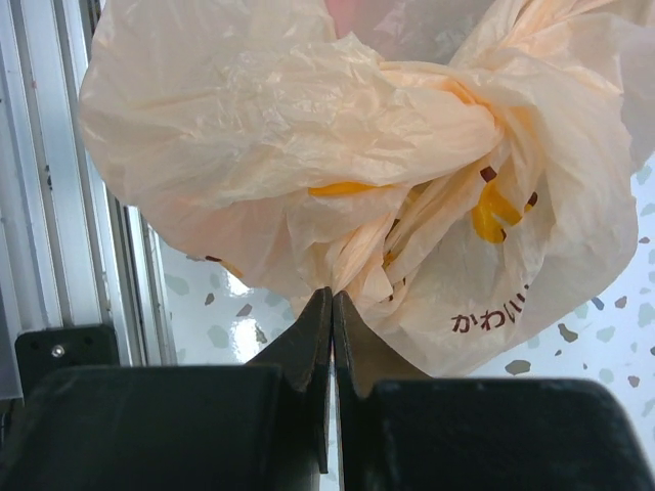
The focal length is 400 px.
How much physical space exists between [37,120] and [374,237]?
28.3cm

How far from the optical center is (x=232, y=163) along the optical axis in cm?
15.1

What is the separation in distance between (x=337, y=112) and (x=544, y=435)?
0.457ft

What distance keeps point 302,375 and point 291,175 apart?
0.090m

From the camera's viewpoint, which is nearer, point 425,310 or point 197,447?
point 197,447

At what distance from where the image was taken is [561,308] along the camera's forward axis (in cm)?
18.9

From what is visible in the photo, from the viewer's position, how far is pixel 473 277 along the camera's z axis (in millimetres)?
180

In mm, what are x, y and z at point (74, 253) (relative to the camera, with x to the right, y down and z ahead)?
(-197, 1, 300)

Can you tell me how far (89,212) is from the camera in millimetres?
298

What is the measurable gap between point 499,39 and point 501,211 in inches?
3.03

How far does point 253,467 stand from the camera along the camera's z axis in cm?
3.1

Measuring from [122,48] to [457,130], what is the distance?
0.485 feet

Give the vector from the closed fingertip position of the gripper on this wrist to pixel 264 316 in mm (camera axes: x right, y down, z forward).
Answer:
(-53, 32, 161)

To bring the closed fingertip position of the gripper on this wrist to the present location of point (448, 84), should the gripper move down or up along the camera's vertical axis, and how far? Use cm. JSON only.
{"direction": "up", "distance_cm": 8.4}

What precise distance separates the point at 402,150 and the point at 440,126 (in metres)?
0.017

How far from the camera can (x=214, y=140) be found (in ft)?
0.508

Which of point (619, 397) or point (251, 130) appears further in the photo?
point (619, 397)

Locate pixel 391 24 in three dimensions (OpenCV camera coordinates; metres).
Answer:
(0.040, -0.164, 0.288)

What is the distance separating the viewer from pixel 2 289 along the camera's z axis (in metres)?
0.299

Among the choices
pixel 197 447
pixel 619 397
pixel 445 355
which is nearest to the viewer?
pixel 197 447

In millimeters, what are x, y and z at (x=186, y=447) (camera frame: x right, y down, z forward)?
(-11, 15, 30)

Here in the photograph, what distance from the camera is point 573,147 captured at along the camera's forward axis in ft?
0.490

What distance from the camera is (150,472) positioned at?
2.9 cm

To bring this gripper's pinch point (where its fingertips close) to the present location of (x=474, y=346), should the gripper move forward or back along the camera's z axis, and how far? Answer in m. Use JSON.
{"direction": "forward", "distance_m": 0.026}

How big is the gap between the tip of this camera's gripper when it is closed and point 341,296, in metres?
0.011

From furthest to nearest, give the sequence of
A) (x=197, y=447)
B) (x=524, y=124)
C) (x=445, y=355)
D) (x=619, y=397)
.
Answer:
1. (x=619, y=397)
2. (x=445, y=355)
3. (x=524, y=124)
4. (x=197, y=447)

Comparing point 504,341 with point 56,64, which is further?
point 56,64
